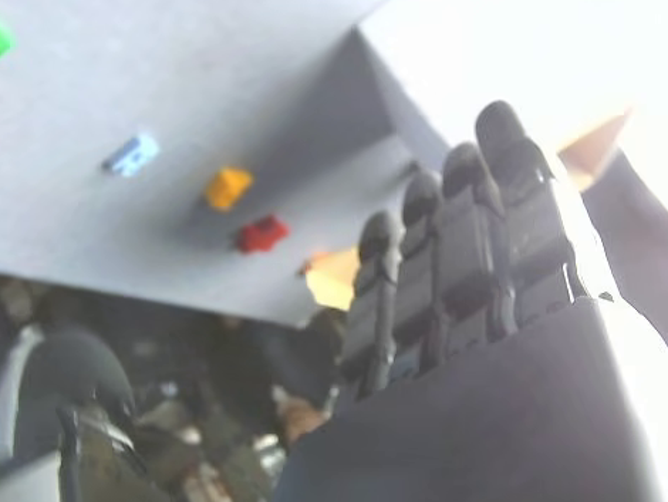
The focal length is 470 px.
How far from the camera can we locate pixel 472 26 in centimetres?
34.7

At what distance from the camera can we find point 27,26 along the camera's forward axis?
0.272 metres

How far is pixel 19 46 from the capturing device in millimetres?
278

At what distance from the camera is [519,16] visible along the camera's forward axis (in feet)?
1.112

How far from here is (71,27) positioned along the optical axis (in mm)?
283

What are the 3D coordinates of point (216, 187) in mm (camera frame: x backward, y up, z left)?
(-454, 58, 107)

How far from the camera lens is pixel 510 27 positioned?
1.109 feet

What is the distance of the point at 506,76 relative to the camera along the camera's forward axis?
12.89 inches

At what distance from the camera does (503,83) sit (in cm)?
32.6

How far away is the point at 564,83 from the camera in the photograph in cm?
31.3
